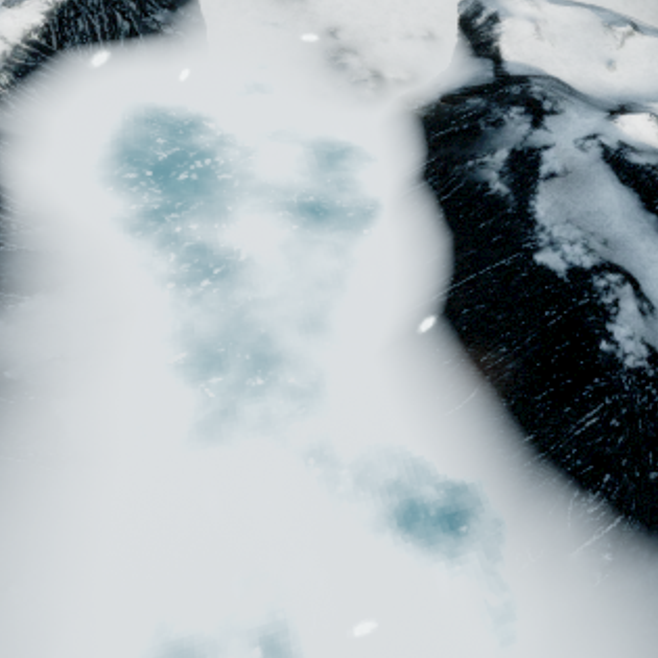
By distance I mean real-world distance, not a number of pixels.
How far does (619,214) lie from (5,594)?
7.72 feet

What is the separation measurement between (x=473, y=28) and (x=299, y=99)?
1354 mm

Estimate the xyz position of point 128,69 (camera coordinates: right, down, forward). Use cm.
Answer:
(-105, -139, 358)

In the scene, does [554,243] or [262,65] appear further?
[262,65]

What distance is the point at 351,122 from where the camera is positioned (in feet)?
11.5

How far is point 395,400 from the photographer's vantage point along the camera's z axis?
2476 mm

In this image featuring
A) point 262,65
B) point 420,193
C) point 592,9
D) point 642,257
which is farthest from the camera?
point 592,9

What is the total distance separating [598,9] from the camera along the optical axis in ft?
14.0

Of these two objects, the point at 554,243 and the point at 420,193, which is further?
the point at 420,193

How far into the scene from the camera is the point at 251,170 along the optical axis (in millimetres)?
3294

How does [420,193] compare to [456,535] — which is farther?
[420,193]

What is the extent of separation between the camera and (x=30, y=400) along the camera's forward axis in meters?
2.32

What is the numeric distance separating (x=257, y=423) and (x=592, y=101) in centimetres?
237

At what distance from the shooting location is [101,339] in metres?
2.54

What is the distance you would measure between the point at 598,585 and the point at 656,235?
1.29 m

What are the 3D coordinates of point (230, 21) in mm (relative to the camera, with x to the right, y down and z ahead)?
(-586, -1848, 3892)

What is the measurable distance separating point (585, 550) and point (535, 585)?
18 centimetres

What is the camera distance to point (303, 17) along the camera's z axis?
155 inches

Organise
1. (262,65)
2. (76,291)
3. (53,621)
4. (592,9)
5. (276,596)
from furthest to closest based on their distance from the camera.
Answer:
1. (592,9)
2. (262,65)
3. (76,291)
4. (276,596)
5. (53,621)

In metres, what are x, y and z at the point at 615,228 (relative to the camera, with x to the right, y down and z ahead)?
(1.15, -0.40, 2.51)

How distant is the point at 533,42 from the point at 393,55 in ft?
2.99

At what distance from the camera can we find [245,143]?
3.39 meters

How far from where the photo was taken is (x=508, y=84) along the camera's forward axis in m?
3.28
